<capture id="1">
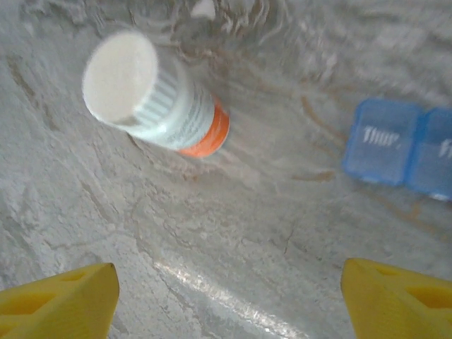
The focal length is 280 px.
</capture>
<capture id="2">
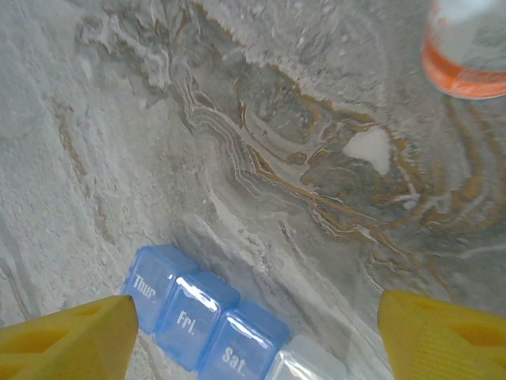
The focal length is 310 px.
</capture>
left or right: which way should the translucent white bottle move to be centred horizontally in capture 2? left
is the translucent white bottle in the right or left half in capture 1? left
